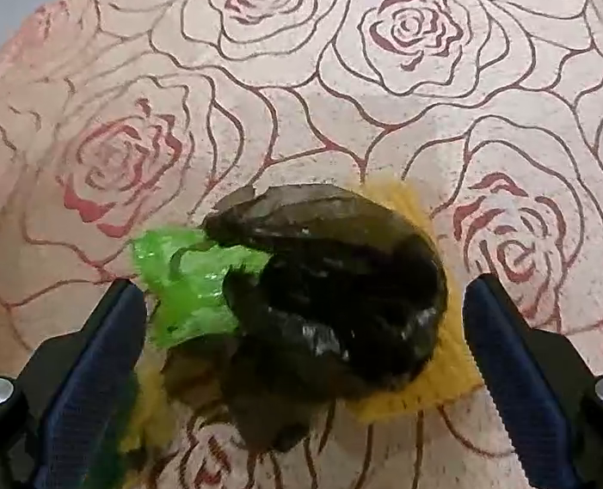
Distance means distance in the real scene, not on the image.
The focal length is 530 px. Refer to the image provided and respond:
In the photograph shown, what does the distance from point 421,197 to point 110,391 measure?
0.475 ft

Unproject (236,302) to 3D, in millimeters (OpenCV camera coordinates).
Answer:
(-16, 15, 132)

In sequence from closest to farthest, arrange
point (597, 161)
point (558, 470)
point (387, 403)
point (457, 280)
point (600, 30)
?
point (558, 470) → point (387, 403) → point (457, 280) → point (597, 161) → point (600, 30)

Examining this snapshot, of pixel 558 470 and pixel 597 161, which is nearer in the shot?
pixel 558 470

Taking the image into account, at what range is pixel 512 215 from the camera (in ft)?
0.640

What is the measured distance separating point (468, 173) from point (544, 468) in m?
0.153

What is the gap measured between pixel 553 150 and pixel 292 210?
13.9 cm

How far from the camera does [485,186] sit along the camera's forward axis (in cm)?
20.4

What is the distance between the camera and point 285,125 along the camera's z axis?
0.767 feet

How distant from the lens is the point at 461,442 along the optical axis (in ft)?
0.499

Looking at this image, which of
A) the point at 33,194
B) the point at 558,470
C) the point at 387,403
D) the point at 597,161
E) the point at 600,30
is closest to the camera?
the point at 558,470

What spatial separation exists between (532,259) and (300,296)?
0.326 ft

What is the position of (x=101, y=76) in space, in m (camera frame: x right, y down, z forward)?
(-0.112, -0.090, 0.270)

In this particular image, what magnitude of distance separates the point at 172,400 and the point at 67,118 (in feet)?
0.540

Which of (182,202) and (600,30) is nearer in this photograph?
(182,202)

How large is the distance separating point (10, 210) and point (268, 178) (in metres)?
0.123

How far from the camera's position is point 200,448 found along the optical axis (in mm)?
159

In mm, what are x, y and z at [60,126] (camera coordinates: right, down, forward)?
(-125, -57, 250)

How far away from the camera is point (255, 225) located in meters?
0.129

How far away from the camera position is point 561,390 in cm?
7.9

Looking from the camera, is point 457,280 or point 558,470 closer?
point 558,470

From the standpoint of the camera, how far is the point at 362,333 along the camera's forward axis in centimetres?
12.2

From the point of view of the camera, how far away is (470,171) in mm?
209
